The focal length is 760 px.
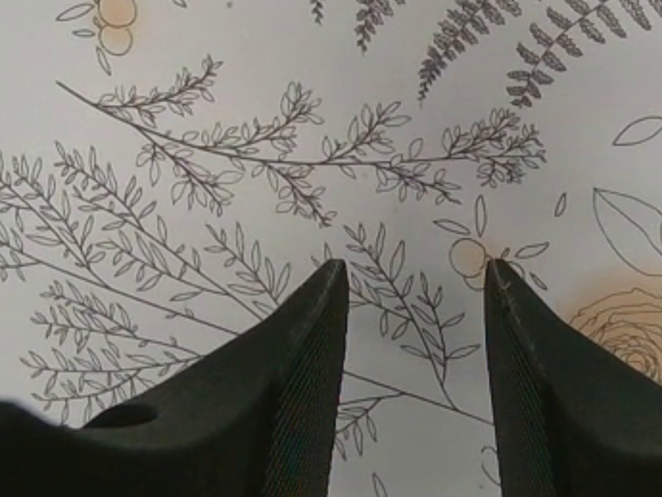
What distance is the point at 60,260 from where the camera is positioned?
0.208 metres

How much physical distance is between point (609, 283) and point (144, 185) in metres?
0.117

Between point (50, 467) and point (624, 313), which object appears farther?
point (624, 313)

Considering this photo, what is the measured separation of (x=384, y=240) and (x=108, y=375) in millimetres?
85

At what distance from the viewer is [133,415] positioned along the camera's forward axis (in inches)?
3.10

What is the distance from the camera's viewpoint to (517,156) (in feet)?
0.560

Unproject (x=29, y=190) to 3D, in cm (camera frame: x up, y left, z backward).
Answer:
(1.6, 7.8, -20.5)

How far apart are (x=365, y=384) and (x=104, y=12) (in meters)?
0.113

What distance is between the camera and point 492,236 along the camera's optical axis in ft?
0.581

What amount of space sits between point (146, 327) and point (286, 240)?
0.151 ft

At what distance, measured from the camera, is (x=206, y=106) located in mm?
187

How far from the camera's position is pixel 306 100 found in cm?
18.0

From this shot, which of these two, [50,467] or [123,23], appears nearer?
[50,467]

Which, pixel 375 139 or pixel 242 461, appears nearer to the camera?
pixel 242 461

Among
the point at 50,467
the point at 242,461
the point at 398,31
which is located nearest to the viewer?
the point at 50,467

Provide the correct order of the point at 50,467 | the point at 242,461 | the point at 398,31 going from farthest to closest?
the point at 398,31 → the point at 242,461 → the point at 50,467

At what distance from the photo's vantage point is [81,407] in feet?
0.715

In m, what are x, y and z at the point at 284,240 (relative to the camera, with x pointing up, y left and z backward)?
(0.002, 0.011, -0.191)

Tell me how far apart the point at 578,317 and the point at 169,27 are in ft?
0.396

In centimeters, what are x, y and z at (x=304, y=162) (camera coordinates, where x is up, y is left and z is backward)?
(2.1, 0.6, -18.4)

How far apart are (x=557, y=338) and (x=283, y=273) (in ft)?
0.335

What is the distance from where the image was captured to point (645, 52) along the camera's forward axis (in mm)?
157

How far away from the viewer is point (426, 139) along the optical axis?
17.5 cm
